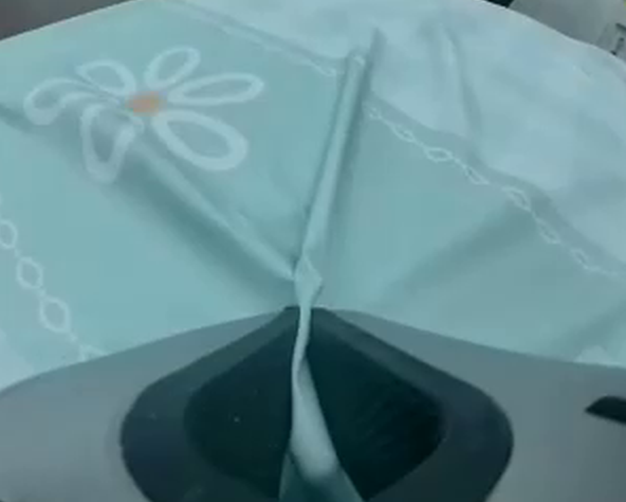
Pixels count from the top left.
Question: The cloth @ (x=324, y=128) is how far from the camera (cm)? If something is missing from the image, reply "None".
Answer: 18.4

